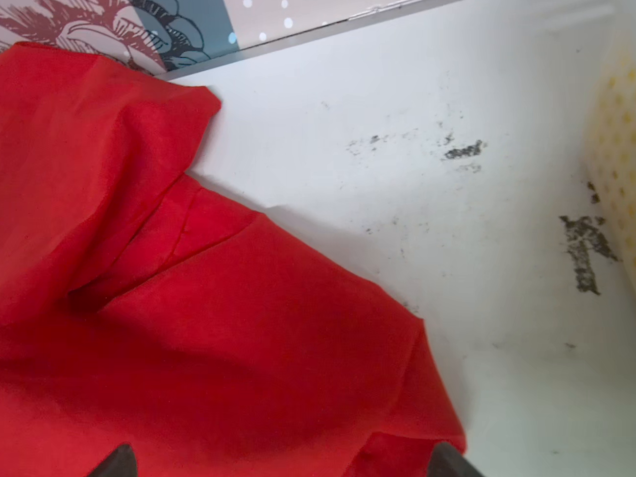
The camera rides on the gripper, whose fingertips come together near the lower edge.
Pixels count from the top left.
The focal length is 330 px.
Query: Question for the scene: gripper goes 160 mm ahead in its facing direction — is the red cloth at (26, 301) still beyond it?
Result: Nope.
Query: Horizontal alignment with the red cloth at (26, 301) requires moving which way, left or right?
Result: Left.
